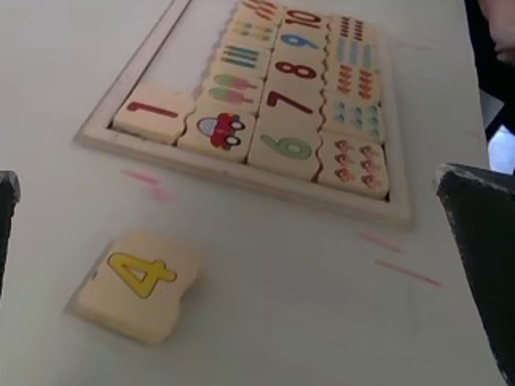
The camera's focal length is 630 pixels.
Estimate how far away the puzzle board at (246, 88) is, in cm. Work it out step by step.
Actual span: about 12.9 cm
Edge pixels: (132, 58), (399, 129)
Span in the image = sqrt((399 - 132)^2 + (129 - 58)^2) = 276 px
Distance from the camera = focal length * actual span / span in the image = 630 * 12.9 / 276 = 29.4 cm
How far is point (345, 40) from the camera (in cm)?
36.4
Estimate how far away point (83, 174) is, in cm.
22.6
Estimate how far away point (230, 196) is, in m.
0.229
